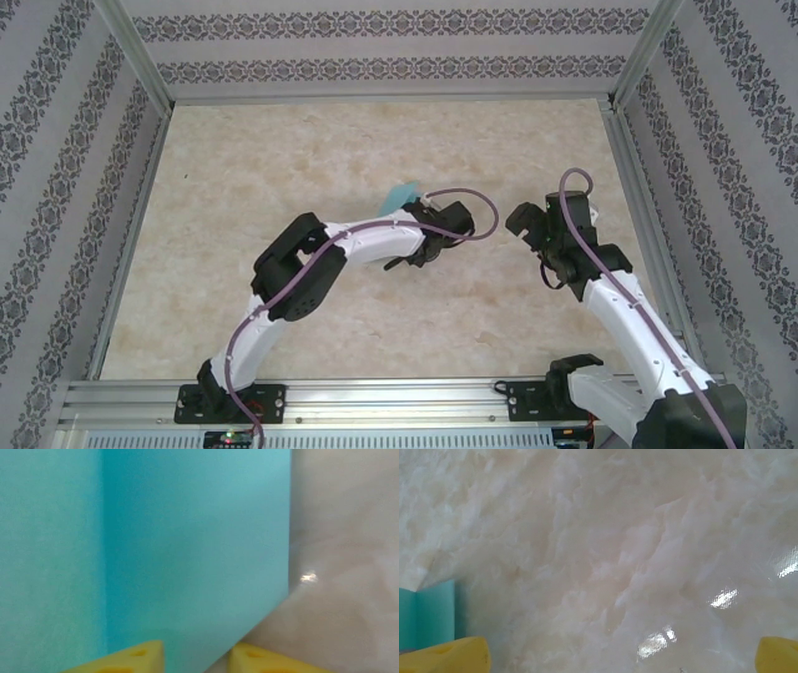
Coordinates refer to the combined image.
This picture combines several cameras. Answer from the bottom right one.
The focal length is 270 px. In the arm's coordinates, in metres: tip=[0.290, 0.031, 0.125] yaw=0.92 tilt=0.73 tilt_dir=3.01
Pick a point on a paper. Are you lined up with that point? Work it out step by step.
Paper: at (427, 617)
Where the gripper would land if it went straight down: (687, 619)
Error right in the image: about -0.284 m
Error up in the image: about -0.009 m
Image right, in the arm's axes = (cos(yaw), sin(yaw)) = (cos(0.92), sin(0.92)) = (0.606, 0.796)
Image up, in the arm's axes = (-sin(yaw), cos(yaw)) = (-0.796, 0.606)
Move = error right * image right + error up * image up = -0.284 * (0.606, 0.796) + (-0.009) * (-0.796, 0.606) = (-0.165, -0.232) m
New position = tip + move = (0.290, 0.031) + (-0.165, -0.232) = (0.125, -0.201) m
Distance to move = sqrt((-0.165)^2 + (-0.232)^2) = 0.285 m
Lined up (within 0.02 m)? 0.285 >= 0.02, so no
